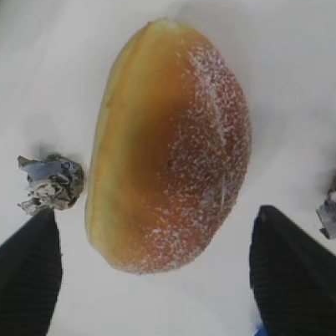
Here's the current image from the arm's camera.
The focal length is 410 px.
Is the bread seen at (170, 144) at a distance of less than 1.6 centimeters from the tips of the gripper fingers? no
